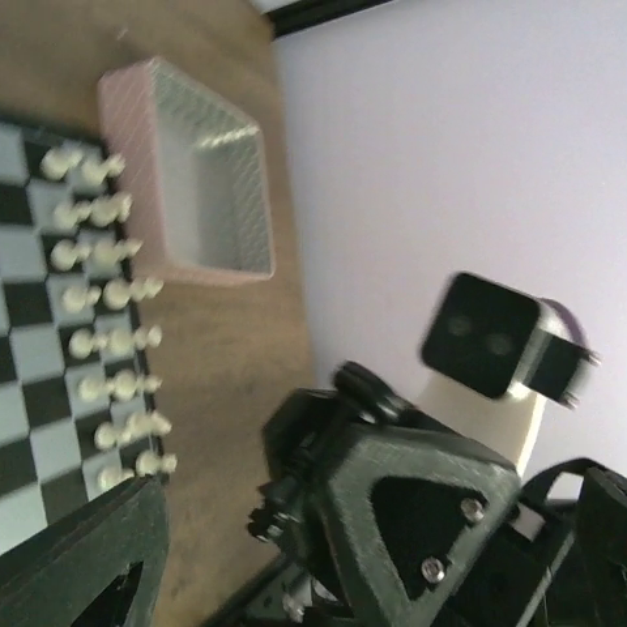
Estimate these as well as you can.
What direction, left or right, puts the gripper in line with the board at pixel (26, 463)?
left
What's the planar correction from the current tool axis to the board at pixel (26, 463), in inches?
left by 8.2 in / down by 5.4 in
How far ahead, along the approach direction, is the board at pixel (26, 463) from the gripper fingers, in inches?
~6.6 in
